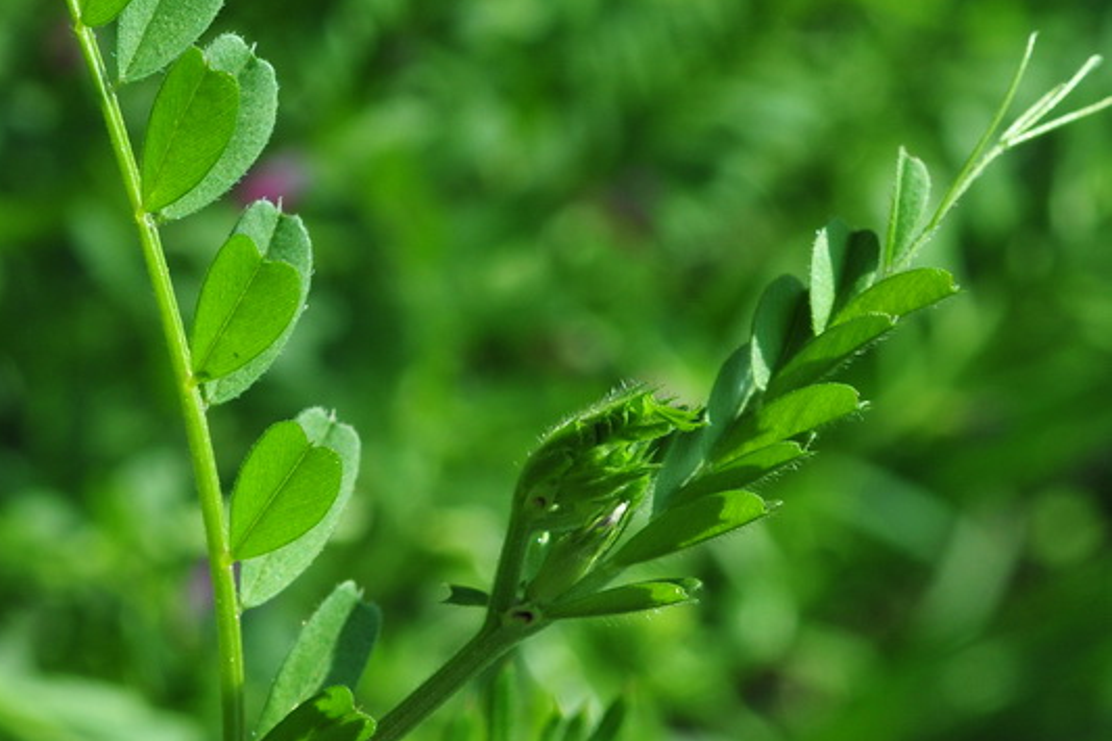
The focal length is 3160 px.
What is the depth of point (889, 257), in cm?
25.2
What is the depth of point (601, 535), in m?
0.24
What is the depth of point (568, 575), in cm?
24.0
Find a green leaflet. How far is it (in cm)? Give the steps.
Location: (322, 531)
Endpoints: (253, 608), (345, 424)
Size in pixels = sqrt((345 - 253)^2 + (608 - 424)^2) = 206 px
Real size ≈ 1.7 cm
Depth = focal length * real size / size in pixels = 3160 * 1.7 / 206 = 26.1 cm
